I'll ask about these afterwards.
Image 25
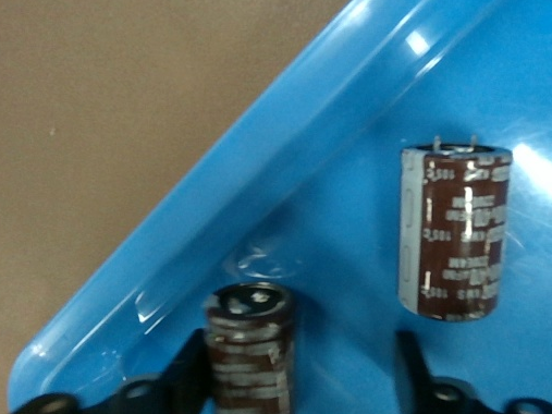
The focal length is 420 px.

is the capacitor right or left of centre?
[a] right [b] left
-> a
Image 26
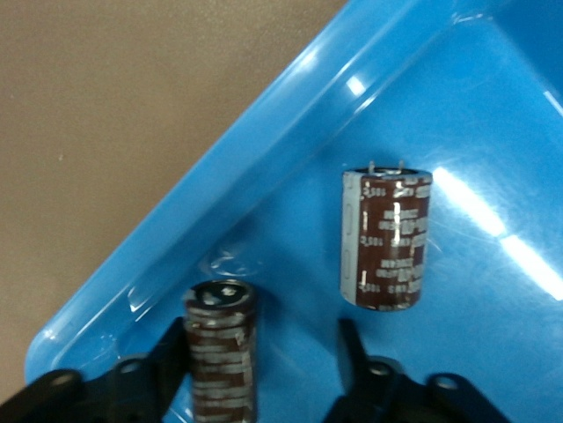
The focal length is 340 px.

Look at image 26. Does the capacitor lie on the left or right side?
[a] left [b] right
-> b
